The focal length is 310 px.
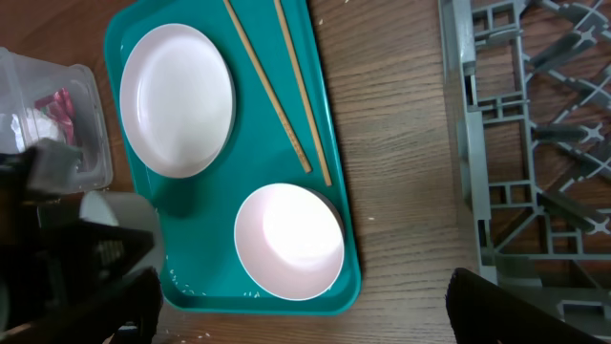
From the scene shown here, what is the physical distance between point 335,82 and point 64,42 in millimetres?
454

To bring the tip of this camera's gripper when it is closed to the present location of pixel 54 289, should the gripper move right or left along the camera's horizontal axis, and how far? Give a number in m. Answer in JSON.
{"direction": "left", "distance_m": 0.169}

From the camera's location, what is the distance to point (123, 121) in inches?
16.32

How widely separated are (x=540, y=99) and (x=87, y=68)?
0.564 meters

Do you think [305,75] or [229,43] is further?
[229,43]

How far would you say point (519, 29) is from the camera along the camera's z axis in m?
0.248

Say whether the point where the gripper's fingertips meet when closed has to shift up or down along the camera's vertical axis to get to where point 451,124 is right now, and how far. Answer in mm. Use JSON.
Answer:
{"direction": "up", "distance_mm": 73}

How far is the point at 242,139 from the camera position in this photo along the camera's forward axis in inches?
14.48

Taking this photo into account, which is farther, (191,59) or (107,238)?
(191,59)

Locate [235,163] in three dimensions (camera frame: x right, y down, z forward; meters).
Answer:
(-0.082, -0.008, 0.376)

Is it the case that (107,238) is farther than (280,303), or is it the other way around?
(280,303)

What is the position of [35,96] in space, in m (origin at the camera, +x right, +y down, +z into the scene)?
(-0.338, -0.094, 0.388)

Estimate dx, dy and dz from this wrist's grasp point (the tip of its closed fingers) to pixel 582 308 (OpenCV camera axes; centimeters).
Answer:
(17.3, 5.0, 9.5)

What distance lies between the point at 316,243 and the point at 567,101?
253mm

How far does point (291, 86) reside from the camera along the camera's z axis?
33.4 centimetres

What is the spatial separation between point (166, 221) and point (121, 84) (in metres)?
0.194

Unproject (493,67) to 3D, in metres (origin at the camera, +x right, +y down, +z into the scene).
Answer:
(0.161, -0.087, 0.259)

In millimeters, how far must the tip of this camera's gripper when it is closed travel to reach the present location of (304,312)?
282

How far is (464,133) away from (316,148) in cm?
15.5

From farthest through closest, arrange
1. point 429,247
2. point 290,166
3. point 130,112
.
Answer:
1. point 130,112
2. point 290,166
3. point 429,247

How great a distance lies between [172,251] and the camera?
1.440 feet

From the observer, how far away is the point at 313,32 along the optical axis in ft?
1.009

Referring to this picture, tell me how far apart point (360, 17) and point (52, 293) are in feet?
1.106

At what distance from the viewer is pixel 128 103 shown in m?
0.414

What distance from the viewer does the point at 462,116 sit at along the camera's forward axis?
195 mm

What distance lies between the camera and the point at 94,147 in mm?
453

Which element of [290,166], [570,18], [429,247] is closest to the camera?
[570,18]
